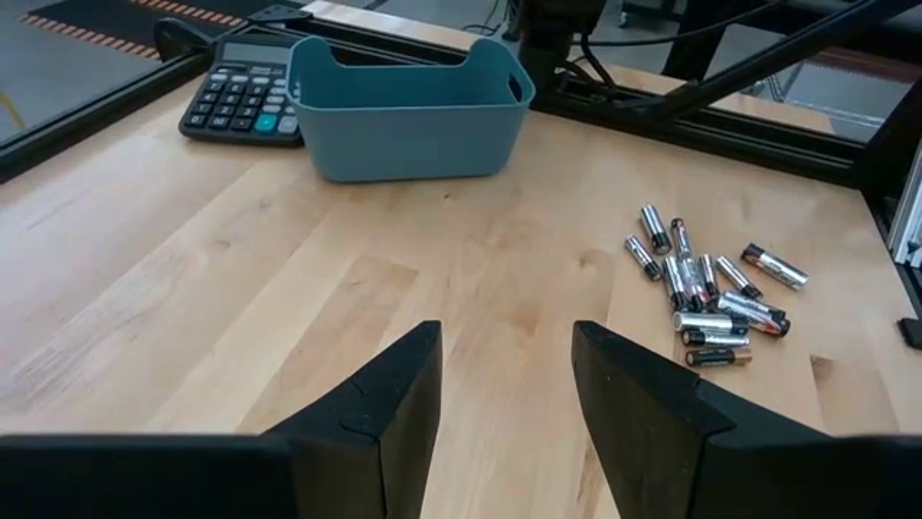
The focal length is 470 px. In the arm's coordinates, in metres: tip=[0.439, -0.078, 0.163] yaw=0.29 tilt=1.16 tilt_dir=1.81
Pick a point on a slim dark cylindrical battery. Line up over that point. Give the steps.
Slim dark cylindrical battery: at (651, 221)
Where the gripper would land: below the picture
Offset right in the picture ~ 0.167 m
Offset up in the picture ~ 0.249 m
Picture right, in the arm's axes = (cos(yaw), sin(yaw)) = (cos(0.29), sin(0.29)) = (0.958, 0.286)
Picture up, in the arm's axes = (-sin(yaw), cos(yaw)) = (-0.286, 0.958)
Move = offset right * picture right + offset up * picture up = 0.167 * (0.958, 0.286) + 0.249 * (-0.286, 0.958) = (0.089, 0.286) m
Target = tip + move = (0.439, -0.078) + (0.089, 0.286) = (0.528, 0.208) m
Distance to move = sqrt(0.089**2 + 0.286**2) = 0.300 m
Already lined up (within 0.02 m)? 0.300 >= 0.02, so no
